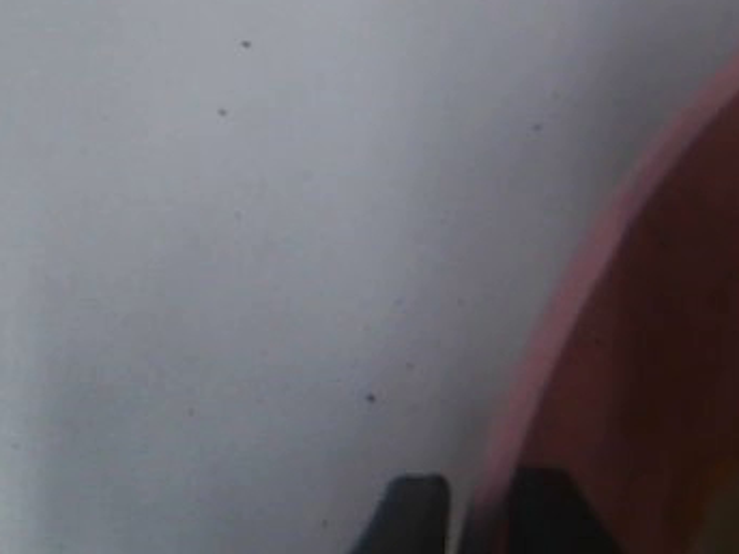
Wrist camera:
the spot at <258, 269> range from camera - 6.2 in
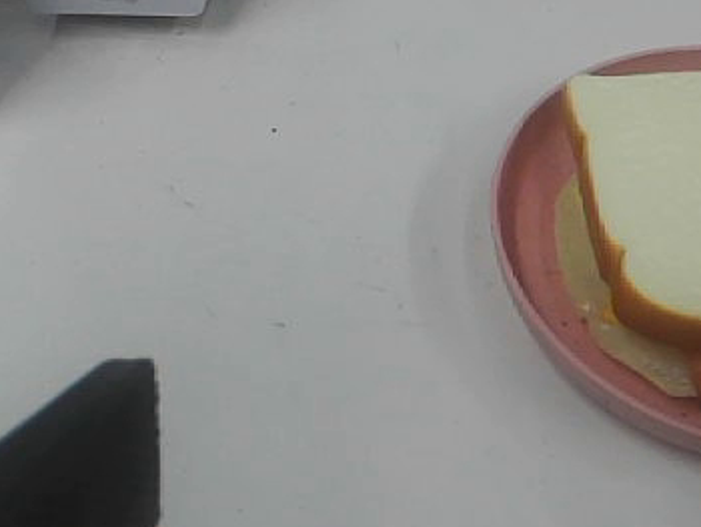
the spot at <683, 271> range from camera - 14.1 in
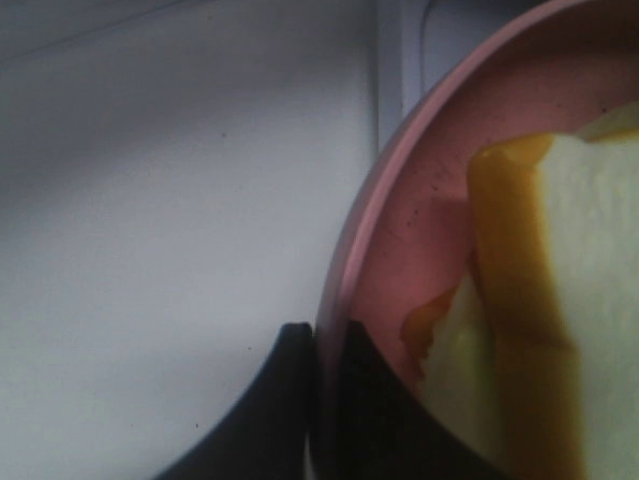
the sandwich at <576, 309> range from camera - 4.8 in
